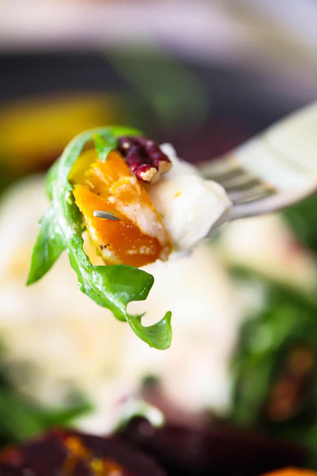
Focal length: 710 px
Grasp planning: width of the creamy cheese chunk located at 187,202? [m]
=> approx. 0.017 m
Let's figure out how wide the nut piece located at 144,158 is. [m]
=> approx. 0.009 m
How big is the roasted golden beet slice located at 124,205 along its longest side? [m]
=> approx. 0.030 m
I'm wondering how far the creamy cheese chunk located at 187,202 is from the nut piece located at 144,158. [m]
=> approx. 0.016 m
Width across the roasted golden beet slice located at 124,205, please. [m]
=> approx. 0.016 m
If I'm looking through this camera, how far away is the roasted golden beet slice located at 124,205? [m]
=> approx. 0.164 m
